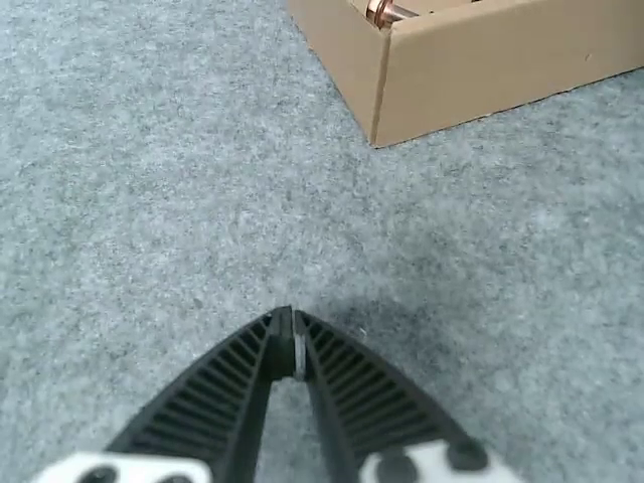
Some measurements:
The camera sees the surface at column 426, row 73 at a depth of 19.8 cm.
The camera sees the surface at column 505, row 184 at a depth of 22.1 cm.
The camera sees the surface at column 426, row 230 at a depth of 20.8 cm.
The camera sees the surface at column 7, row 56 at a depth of 25.9 cm.
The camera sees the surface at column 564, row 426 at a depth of 16.9 cm.
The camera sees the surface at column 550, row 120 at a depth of 24.3 cm.
